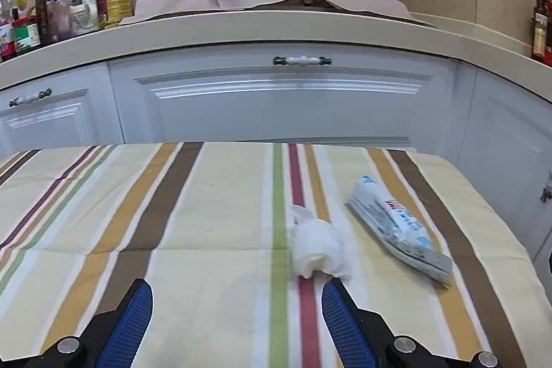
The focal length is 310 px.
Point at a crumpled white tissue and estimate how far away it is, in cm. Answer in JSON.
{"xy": [315, 248], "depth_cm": 19.4}
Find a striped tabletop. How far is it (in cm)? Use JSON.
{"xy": [87, 234], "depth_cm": 27.2}
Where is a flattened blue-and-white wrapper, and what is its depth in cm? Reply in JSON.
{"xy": [398, 225], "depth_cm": 21.8}
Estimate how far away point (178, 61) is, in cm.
54.9
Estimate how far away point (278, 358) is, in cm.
16.9
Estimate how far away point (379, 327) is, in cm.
8.2
